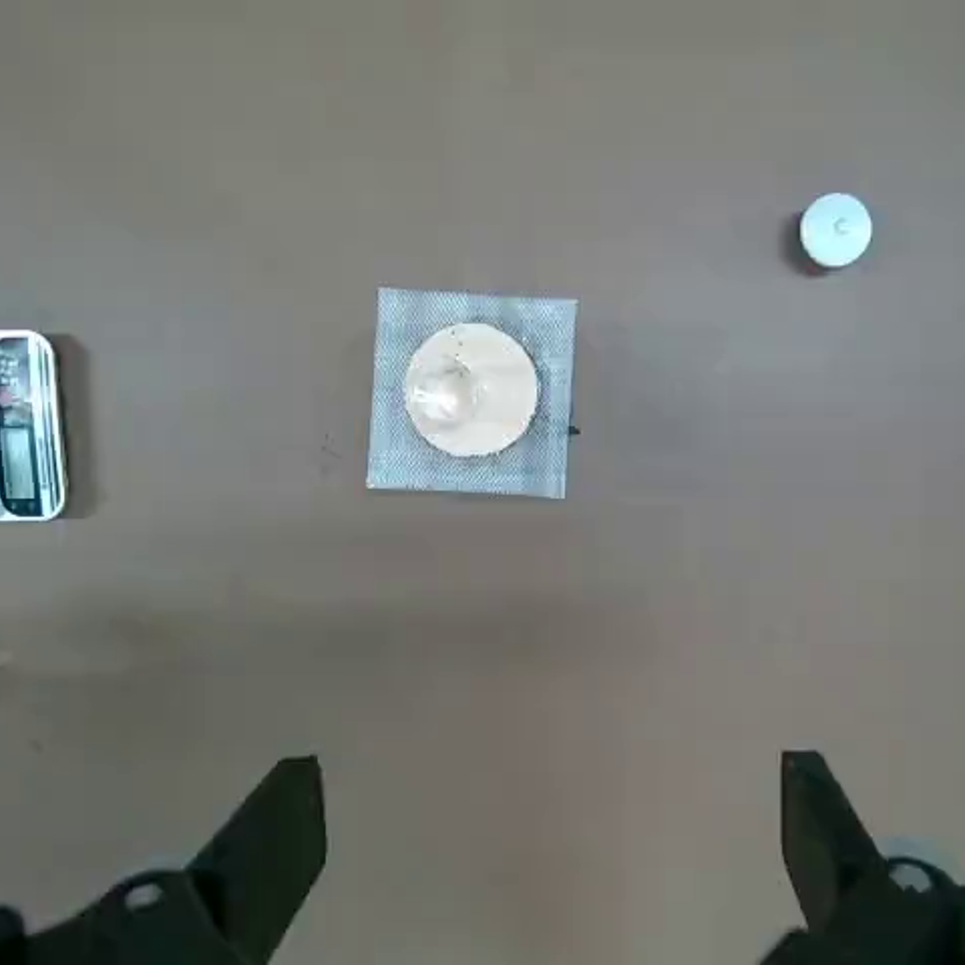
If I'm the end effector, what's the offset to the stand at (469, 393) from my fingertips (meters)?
left 0.075, then up 0.074, then forward 0.341
